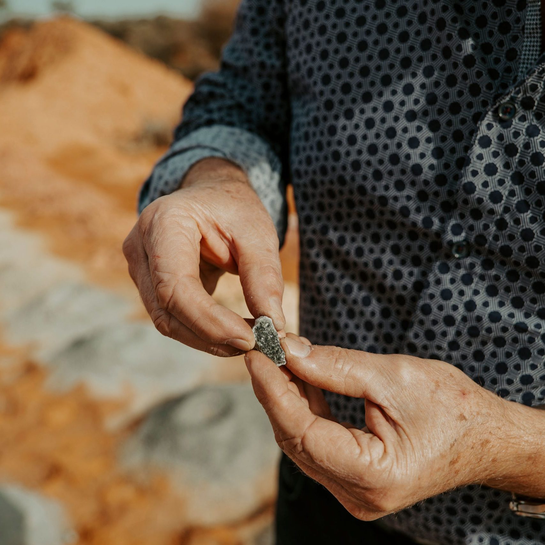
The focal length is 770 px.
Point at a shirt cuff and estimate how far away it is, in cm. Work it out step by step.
Position in the image: (229, 151)
Endpoints: (160, 158), (280, 175)
Span in the image = √((280 - 160)² + (175 - 158)²) = 121 px
True span ≈ 9.3 cm
Depth = focal length × true span / span in the image = 770 × 9.3 / 121 = 59.2 cm
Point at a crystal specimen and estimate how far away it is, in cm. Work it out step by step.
Position in the image: (268, 340)
Endpoints: (258, 318), (279, 366)
Span in the image = √((279 - 258)² + (366 - 318)²) = 52 px
True span ≈ 3.3 cm
Depth = focal length × true span / span in the image = 770 × 3.3 / 52 = 48.9 cm
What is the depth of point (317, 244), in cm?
58.1
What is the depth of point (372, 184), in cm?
53.1
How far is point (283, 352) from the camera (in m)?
0.484
